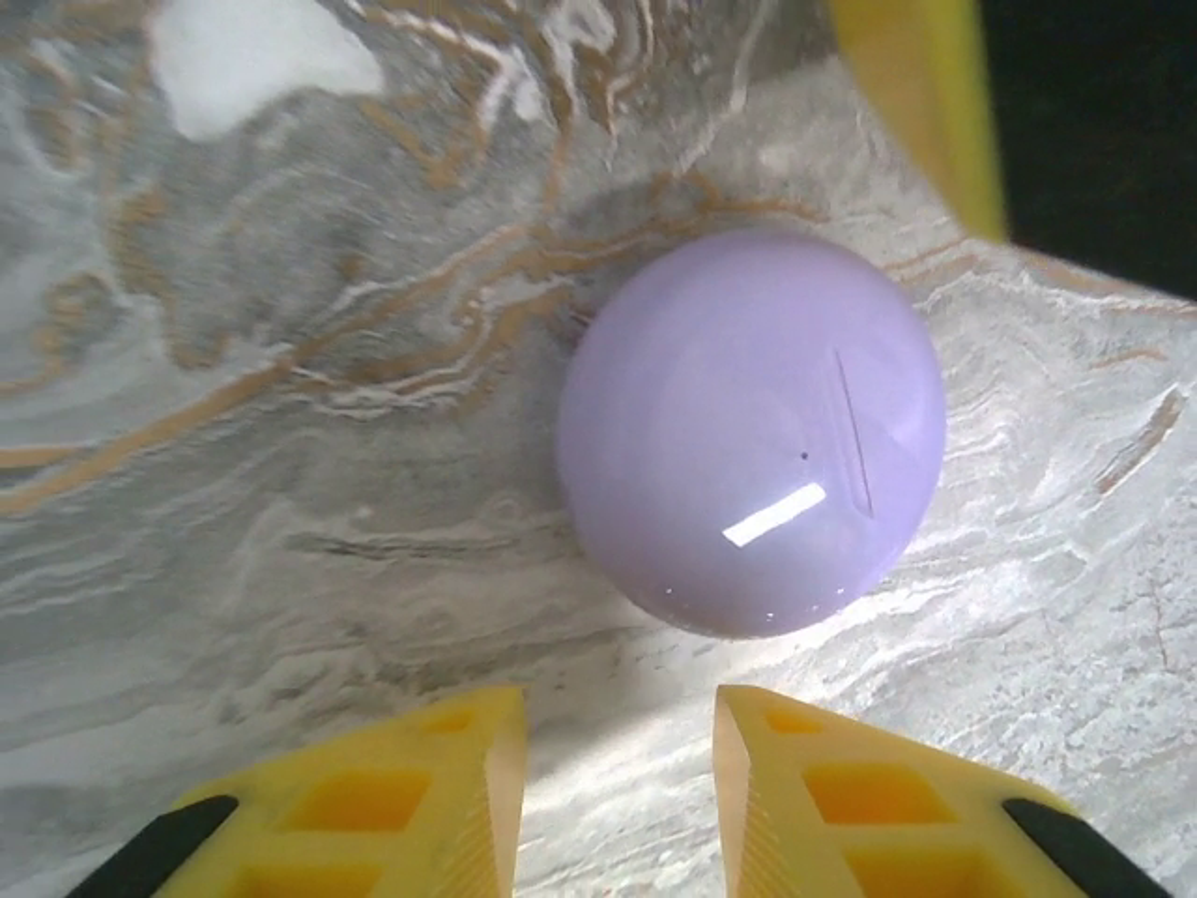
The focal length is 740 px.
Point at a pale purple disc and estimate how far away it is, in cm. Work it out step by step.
Location: (754, 420)
Edge pixels: (701, 630), (800, 236)
Span in pixels = √((800 - 701)² + (630 - 236)²) = 406 px
Real span ≈ 4.9 cm
Distance = focal length · real span / span in pixels = 740 · 4.9 / 406 = 8.9 cm
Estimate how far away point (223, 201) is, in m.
0.078
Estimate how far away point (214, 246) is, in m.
0.079
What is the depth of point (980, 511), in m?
0.121
